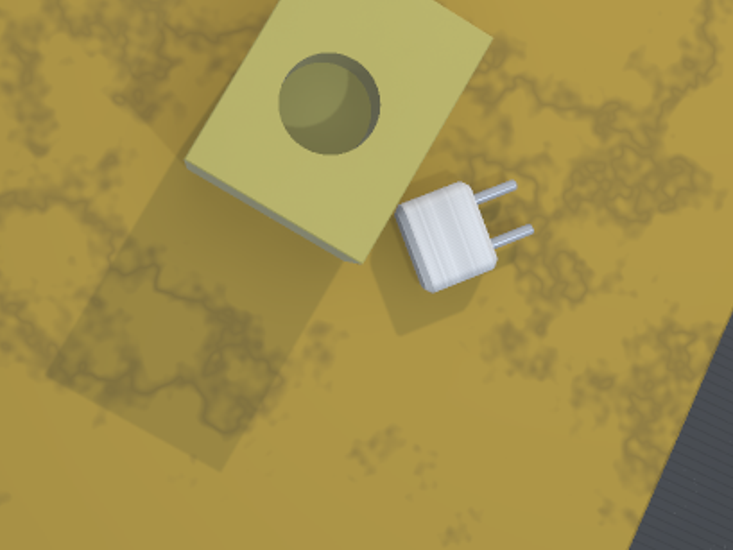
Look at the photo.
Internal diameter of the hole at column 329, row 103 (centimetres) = 3.6
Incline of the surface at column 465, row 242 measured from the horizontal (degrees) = 0
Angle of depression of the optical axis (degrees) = 81
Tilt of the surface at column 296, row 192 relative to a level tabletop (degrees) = 0
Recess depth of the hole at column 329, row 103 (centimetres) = 2.1
